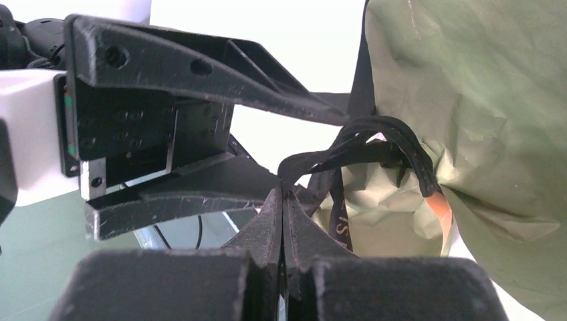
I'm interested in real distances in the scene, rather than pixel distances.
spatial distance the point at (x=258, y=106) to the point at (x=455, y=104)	11.3 cm
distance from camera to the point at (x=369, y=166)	19.3 cm
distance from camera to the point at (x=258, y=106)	13.9 cm
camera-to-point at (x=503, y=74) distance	13.3 cm
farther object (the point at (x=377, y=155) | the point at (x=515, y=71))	the point at (x=377, y=155)
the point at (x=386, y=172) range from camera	18.6 cm
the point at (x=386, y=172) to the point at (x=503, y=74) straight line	8.0 cm
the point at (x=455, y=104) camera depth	16.4 cm
